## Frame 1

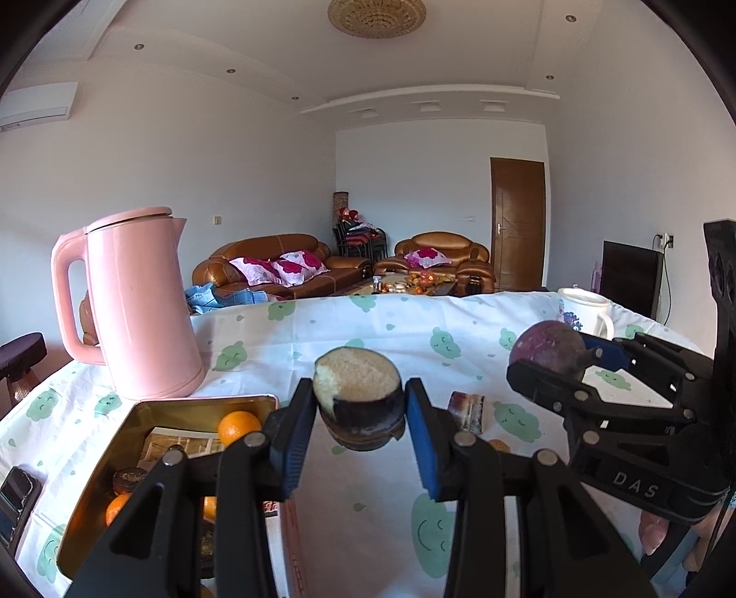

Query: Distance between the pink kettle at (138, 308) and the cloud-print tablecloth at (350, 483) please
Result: 0.28 m
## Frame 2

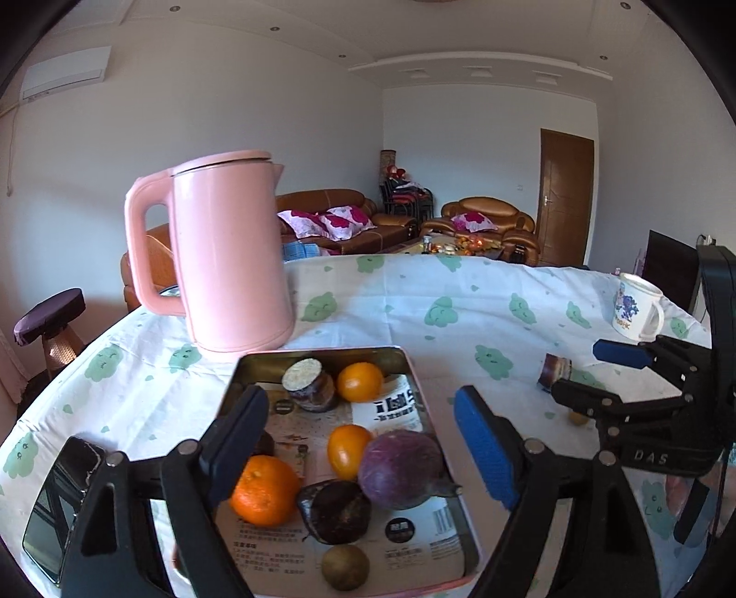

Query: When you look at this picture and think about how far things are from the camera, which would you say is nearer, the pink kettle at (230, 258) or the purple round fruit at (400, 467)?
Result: The purple round fruit
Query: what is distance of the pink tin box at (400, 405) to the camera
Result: 0.23 m
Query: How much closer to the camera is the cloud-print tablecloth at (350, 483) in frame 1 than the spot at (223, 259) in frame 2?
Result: 0.08 m
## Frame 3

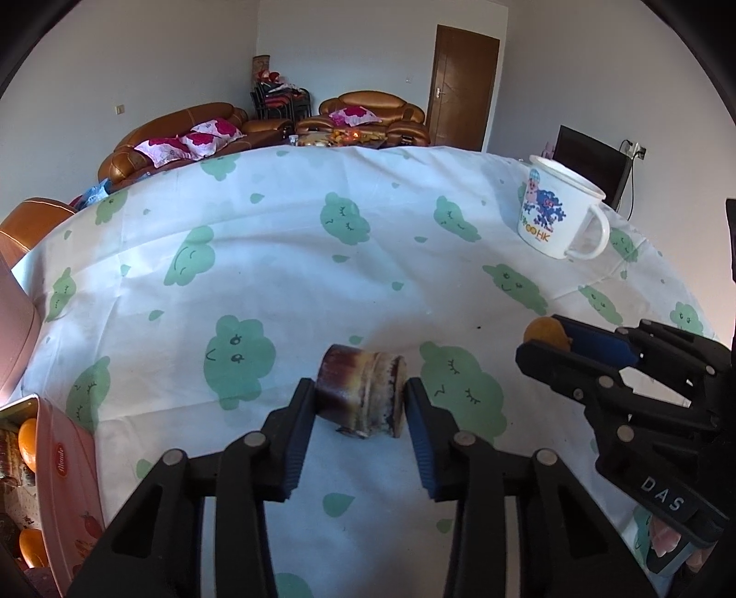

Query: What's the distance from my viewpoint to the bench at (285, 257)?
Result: 0.21 m
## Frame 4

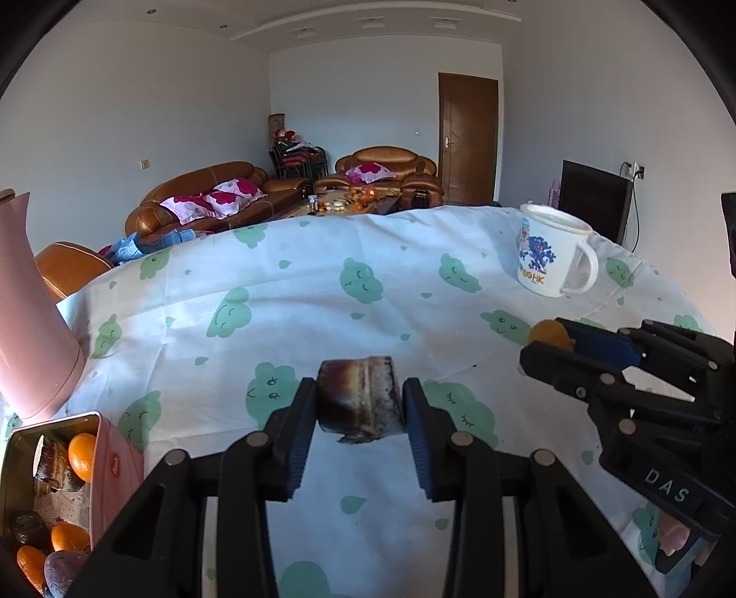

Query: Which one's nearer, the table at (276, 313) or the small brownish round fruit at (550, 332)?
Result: The small brownish round fruit
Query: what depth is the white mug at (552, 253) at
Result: 0.26 m
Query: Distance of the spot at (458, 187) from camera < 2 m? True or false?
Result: False
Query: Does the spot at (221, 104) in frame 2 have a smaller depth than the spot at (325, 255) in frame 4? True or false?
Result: False
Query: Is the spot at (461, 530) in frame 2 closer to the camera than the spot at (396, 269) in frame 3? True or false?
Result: True
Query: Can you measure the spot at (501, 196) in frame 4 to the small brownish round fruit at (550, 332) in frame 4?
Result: 4.33 m
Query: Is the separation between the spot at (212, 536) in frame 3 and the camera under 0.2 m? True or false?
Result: True
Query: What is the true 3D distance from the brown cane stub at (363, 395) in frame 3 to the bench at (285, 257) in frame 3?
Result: 0.15 m
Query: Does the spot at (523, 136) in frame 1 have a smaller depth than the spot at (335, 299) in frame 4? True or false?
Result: False
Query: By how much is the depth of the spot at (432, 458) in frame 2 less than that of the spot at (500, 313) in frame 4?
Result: 0.13 m
